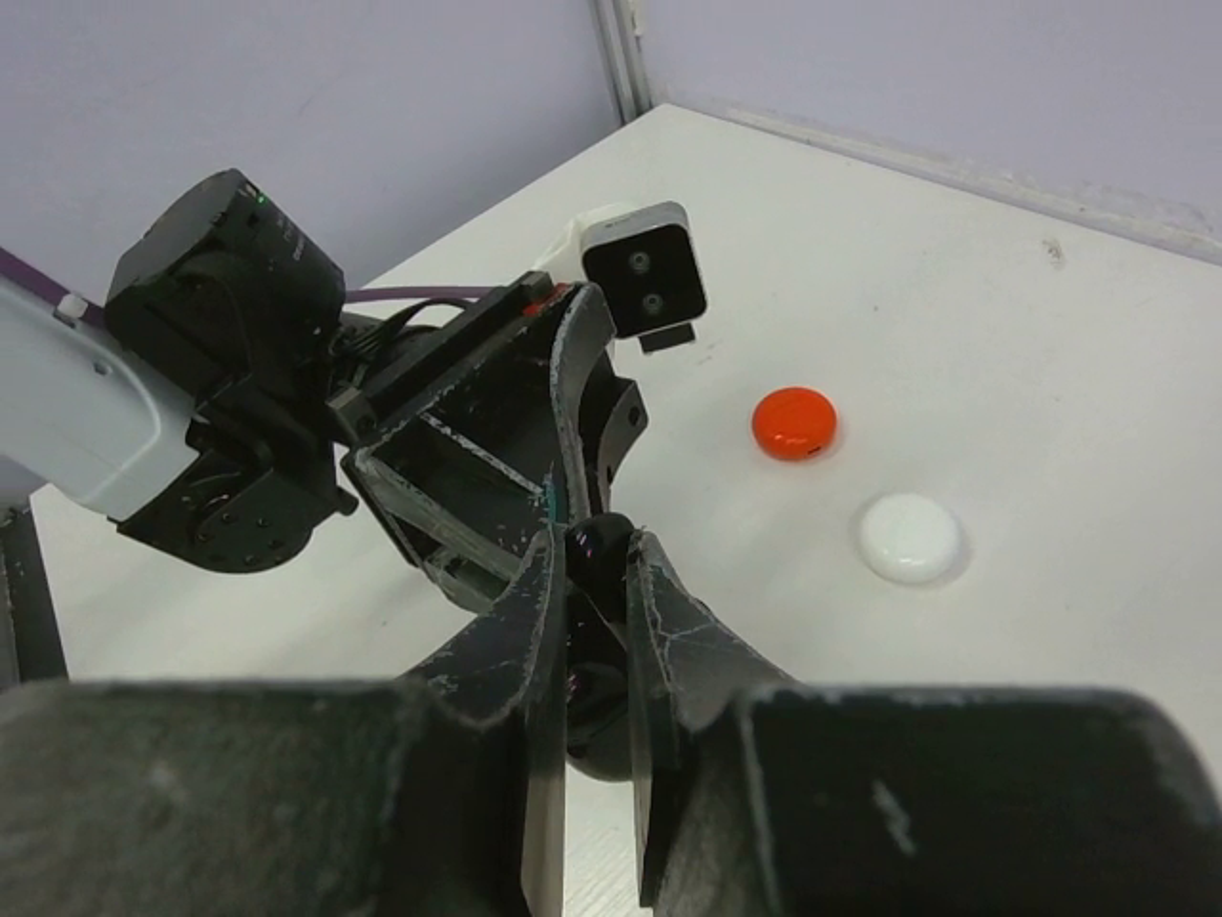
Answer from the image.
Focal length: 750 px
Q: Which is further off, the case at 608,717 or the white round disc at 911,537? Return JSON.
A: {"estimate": "white round disc"}
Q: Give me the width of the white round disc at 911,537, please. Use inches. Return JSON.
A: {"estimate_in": 1.9}
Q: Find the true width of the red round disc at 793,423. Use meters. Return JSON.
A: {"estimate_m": 0.049}
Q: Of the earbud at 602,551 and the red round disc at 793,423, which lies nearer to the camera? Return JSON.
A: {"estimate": "earbud"}
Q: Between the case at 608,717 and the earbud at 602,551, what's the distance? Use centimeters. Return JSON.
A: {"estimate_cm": 4.2}
